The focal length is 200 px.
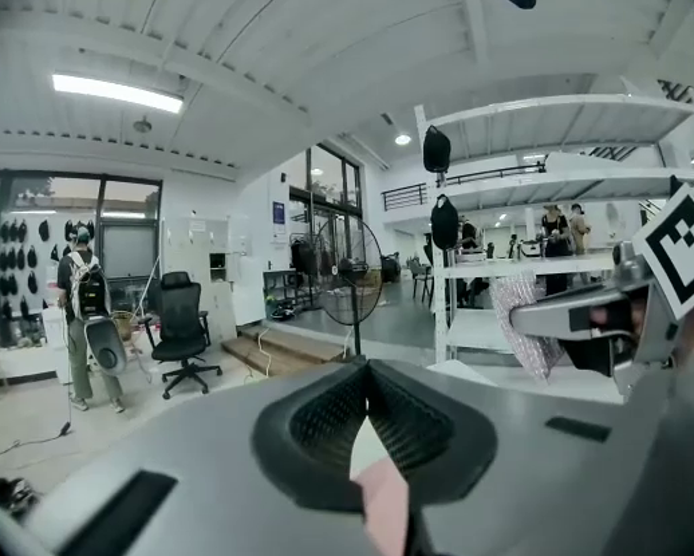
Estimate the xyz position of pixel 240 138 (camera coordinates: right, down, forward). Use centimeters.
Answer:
(-147.2, -183.8, 221.6)

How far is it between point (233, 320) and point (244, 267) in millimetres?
813

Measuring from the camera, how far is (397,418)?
0.082 metres

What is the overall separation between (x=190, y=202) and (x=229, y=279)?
1.271 meters

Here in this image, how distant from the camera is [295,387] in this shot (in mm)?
76

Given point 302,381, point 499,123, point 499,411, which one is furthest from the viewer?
point 499,123

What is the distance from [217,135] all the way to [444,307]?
3.171 metres

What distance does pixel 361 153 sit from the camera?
579.0cm

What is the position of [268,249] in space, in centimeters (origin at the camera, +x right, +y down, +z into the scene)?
(-142.3, -49.6, 354.0)

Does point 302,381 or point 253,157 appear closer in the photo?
point 302,381

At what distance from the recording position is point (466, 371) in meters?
0.522

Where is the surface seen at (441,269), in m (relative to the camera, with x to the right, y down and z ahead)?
(0.487, -0.038, 0.975)

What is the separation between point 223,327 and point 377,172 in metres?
6.347

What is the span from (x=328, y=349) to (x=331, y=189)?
4.539 m

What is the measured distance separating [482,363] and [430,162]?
4.895ft

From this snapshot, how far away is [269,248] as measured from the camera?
140.58 inches

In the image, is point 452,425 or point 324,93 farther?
point 324,93

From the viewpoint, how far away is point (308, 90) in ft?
5.199

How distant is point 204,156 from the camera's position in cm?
243.5

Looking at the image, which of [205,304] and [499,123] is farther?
[205,304]

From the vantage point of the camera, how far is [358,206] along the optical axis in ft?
20.656

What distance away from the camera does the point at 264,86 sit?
1.445m

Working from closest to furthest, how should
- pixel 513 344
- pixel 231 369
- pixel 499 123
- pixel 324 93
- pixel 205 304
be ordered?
1. pixel 513 344
2. pixel 499 123
3. pixel 324 93
4. pixel 231 369
5. pixel 205 304
